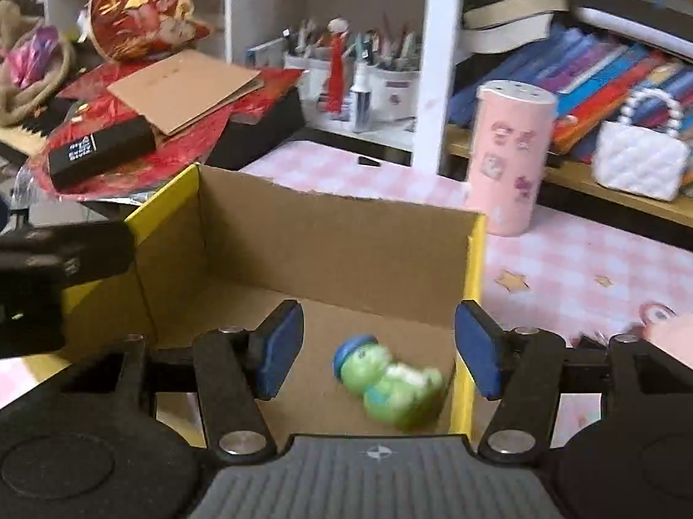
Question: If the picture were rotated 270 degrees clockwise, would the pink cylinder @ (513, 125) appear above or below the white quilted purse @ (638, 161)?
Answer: below

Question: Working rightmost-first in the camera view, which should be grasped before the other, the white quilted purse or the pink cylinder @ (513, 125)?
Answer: the white quilted purse

